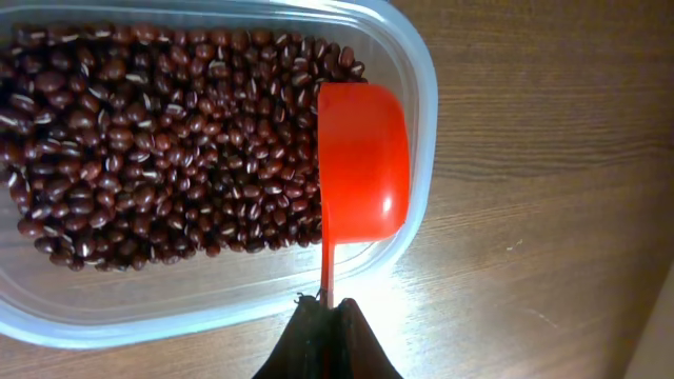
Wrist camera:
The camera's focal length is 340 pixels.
**Question:** Work out how far the beans at (149, 138) is from the camera's viewpoint.
(A) 12.5 centimetres
(B) 6.8 centimetres
(C) 23.0 centimetres
(D) 42.4 centimetres
**Answer:** (A)

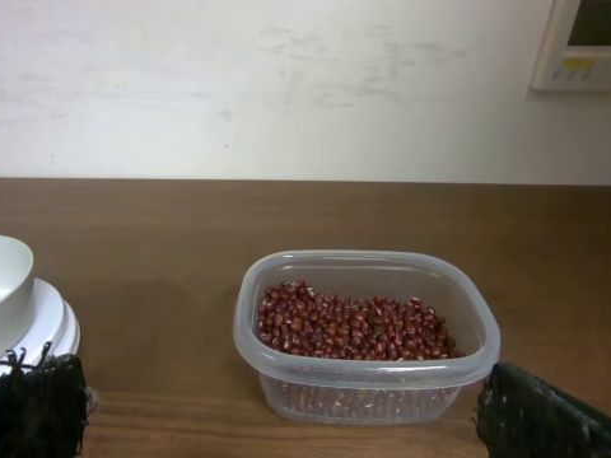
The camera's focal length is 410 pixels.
**Question:** Work out how far the spot at pixel (486, 153) is from the camera's viewpoint.
(A) 86.8 centimetres
(B) 122.0 centimetres
(C) 61.9 centimetres
(D) 171.2 centimetres
**Answer:** (C)

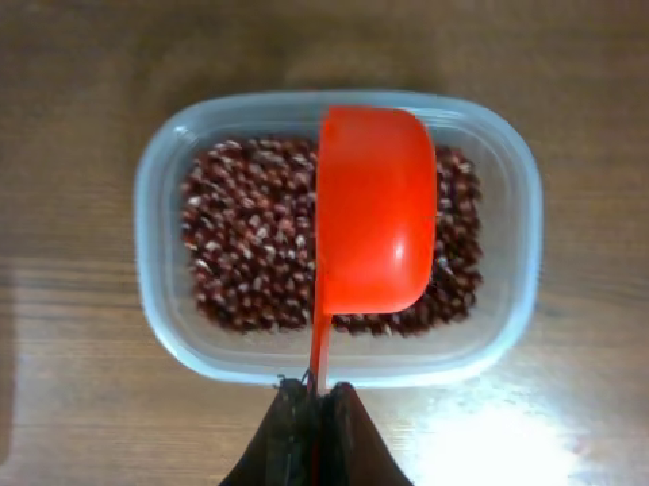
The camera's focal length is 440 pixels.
**Question:** Work out how far the red scoop at (376, 209) is from the camera's viewpoint.
(A) 9.1 centimetres
(B) 18.0 centimetres
**Answer:** (A)

